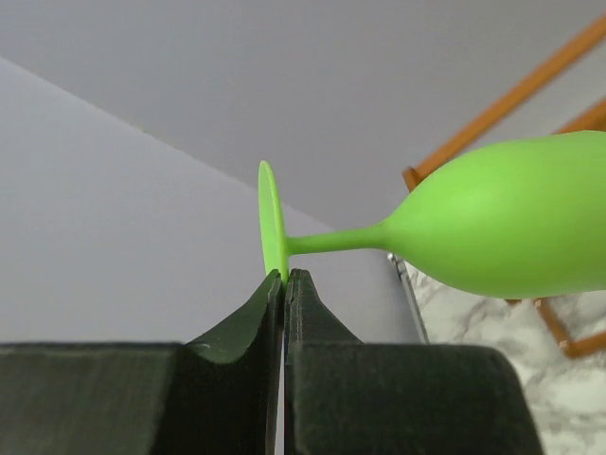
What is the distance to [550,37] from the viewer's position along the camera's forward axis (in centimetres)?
53.3

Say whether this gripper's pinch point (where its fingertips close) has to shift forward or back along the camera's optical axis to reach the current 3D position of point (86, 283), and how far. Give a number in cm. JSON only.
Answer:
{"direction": "forward", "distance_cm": 24.1}

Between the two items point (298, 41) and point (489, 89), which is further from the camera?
point (489, 89)

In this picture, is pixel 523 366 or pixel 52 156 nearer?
pixel 52 156

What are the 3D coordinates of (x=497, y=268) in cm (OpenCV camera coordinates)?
(8.2, 1.5, 15.8)

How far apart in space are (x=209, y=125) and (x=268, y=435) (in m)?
0.58

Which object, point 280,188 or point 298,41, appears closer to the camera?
point 298,41

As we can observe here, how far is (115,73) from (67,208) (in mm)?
219

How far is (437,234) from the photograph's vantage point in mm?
161

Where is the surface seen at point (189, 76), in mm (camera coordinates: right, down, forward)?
(-169, -226, 535)

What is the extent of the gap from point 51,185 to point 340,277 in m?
0.48

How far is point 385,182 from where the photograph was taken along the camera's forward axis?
28.10 inches

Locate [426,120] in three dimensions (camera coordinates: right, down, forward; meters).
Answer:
(0.202, -0.187, 0.621)

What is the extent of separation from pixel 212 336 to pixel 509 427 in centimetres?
6.5

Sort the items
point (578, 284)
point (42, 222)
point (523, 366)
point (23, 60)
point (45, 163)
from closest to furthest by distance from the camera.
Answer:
point (578, 284), point (42, 222), point (45, 163), point (23, 60), point (523, 366)

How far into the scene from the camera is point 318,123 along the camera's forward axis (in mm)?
611

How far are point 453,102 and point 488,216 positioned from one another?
20.38 inches

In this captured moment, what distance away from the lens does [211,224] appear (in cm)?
56.5

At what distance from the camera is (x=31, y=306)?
13.60 inches

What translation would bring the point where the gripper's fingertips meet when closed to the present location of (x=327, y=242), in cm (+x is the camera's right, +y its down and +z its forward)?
(1.6, -1.4, 1.5)

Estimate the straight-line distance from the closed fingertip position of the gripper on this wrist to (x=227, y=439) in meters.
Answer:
0.10

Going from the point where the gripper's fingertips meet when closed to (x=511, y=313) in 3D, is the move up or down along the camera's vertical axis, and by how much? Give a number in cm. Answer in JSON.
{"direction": "down", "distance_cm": 11.1}

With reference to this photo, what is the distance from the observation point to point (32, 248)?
377 mm

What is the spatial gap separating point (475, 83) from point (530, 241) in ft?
1.70

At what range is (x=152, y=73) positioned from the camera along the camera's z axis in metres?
0.53

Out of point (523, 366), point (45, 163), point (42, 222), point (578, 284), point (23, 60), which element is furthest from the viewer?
point (523, 366)

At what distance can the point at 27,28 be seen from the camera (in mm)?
472
